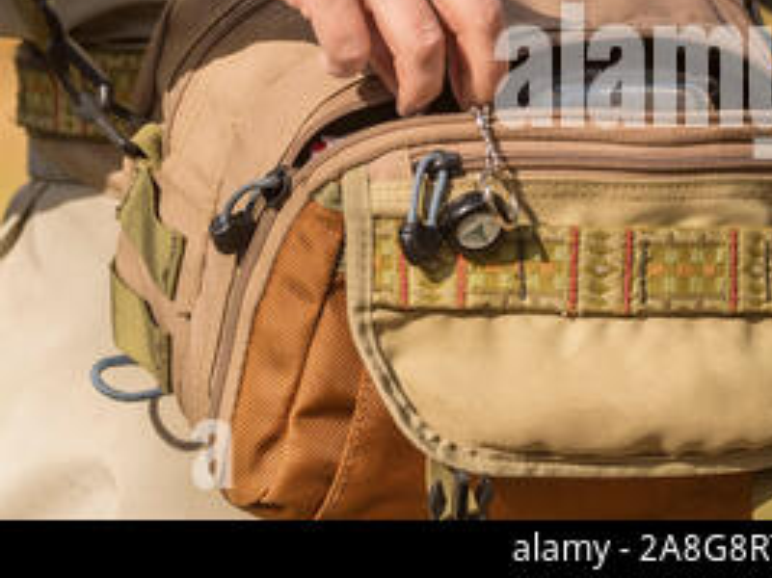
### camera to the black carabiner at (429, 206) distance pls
About 91.1 cm

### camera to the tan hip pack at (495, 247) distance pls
About 92.5 cm

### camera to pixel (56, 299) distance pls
About 106.9 cm

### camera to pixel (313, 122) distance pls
About 94.4 cm

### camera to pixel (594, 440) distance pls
About 93.1 cm

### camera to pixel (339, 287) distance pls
About 93.7 cm

